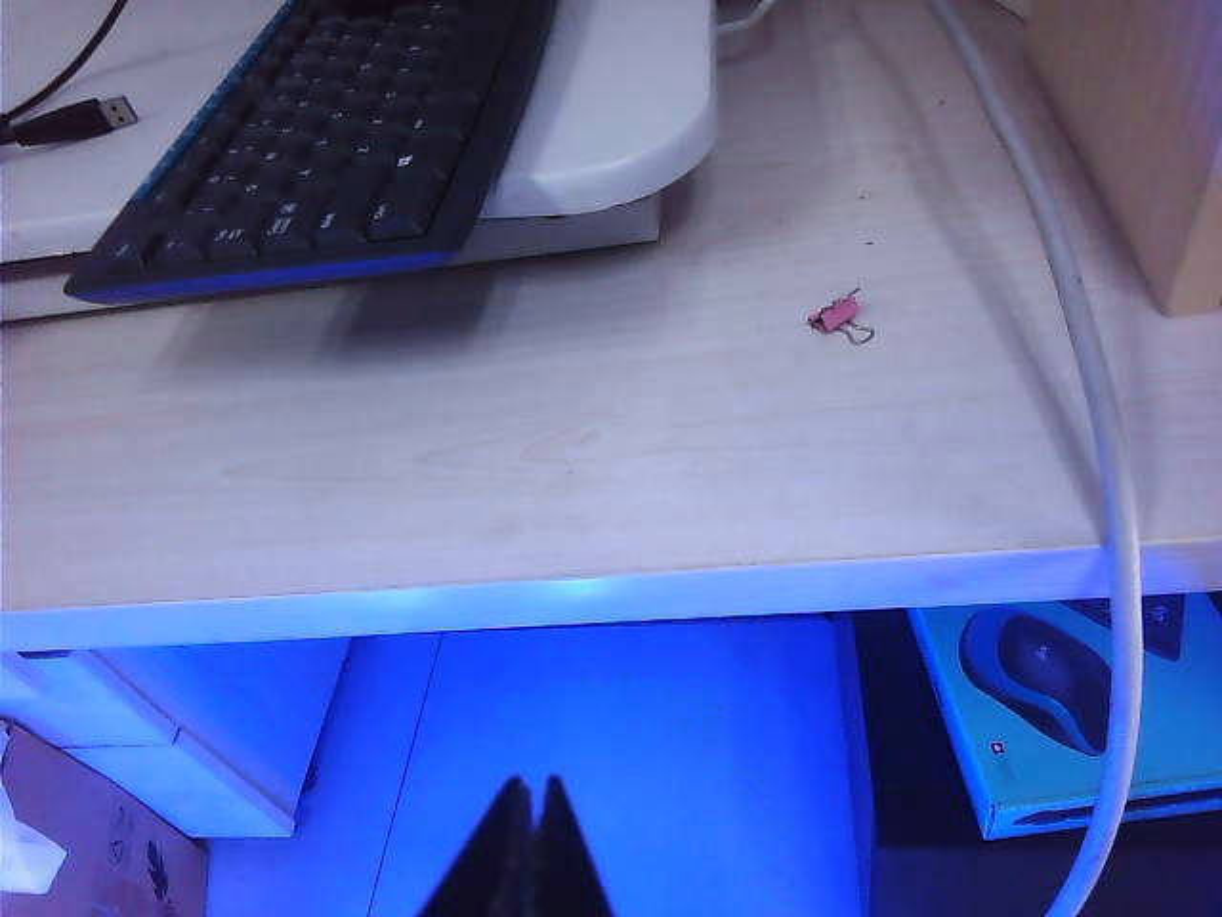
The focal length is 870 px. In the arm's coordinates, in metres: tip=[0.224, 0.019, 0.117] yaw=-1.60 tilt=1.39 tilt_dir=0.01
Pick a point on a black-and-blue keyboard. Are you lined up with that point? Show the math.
Black-and-blue keyboard: pixel (306, 153)
Spot straight below the gripper: below the picture
Error right in the picture: about -0.115 m
Error up in the picture: about 0.256 m
Picture right, in the arm's axes = (cos(yaw), sin(yaw)) = (cos(-1.60), sin(-1.60)) = (-0.029, -1.000)
Picture up, in the arm's axes = (-sin(yaw), cos(yaw)) = (1.000, -0.029)
Move = error right * picture right + error up * picture up = -0.115 * (-0.029, -1.000) + 0.256 * (1.000, -0.029) = (0.259, 0.108) m
Goal = tip + move = (0.224, 0.019) + (0.259, 0.108) = (0.483, 0.127) m
Length of the move = sqrt(0.259^2 + 0.108^2) = 0.281 m
Lined up (within 0.02 m)? 0.281 >= 0.02, so no
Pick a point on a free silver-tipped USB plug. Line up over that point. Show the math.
Free silver-tipped USB plug: pixel (86, 117)
Spot straight below the gripper: below the picture
Error right in the picture: about -0.262 m
Error up in the picture: about 0.365 m
Picture right, in the arm's axes = (cos(yaw), sin(yaw)) = (cos(-1.60), sin(-1.60)) = (-0.029, -1.000)
Picture up, in the arm's axes = (-sin(yaw), cos(yaw)) = (1.000, -0.029)
Move = error right * picture right + error up * picture up = -0.262 * (-0.029, -1.000) + 0.365 * (1.000, -0.029) = (0.373, 0.251) m
Goal = tip + move = (0.224, 0.019) + (0.373, 0.251) = (0.597, 0.270) m
Length of the move = sqrt(0.373^2 + 0.251^2) = 0.450 m
Lined up already (within 0.02 m)? 0.450 >= 0.02, so no
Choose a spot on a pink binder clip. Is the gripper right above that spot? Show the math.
Pink binder clip: pixel (835, 314)
Spot straight below the gripper: below the picture
Error right in the picture: about 0.063 m
Error up in the picture: about 0.224 m
Picture right, in the arm's axes = (cos(yaw), sin(yaw)) = (cos(-1.60), sin(-1.60)) = (-0.029, -1.000)
Picture up, in the arm's axes = (-sin(yaw), cos(yaw)) = (1.000, -0.029)
Move = error right * picture right + error up * picture up = 0.063 * (-0.029, -1.000) + 0.224 * (1.000, -0.029) = (0.222, -0.069) m
Goal = tip + move = (0.224, 0.019) + (0.222, -0.069) = (0.446, -0.050) m
Length of the move = sqrt(0.222^2 + (-0.069)^2) = 0.232 m
Lined up (within 0.02 m)? 0.232 >= 0.02, so no
